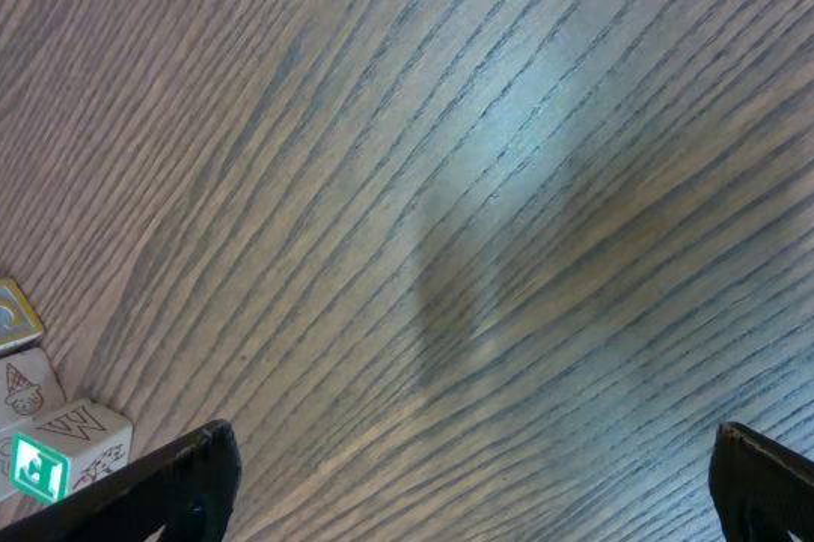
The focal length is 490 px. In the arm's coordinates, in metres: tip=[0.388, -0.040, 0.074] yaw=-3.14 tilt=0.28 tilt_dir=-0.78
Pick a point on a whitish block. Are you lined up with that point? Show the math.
Whitish block: pixel (29, 396)
Where the gripper would land: (520, 313)
Offset right in the image ≈ -0.226 m
Offset up in the image ≈ -0.056 m
Image right, in the arm's axes = (cos(yaw), sin(yaw)) = (cos(-3.14), sin(-3.14)) = (-1.000, -0.002)
Image up, in the arm's axes = (-sin(yaw), cos(yaw)) = (0.002, -1.000)
Move = offset right * image right + offset up * image up = -0.226 * (-1.000, -0.002) + (-0.056) * (0.002, -1.000) = (0.226, 0.056) m
Target = tip + move = (0.388, -0.040) + (0.226, 0.056) = (0.614, 0.016) m
Length of the move = sqrt(0.226^2 + 0.056^2) = 0.233 m
Lined up (within 0.02 m)? 0.233 >= 0.02, so no
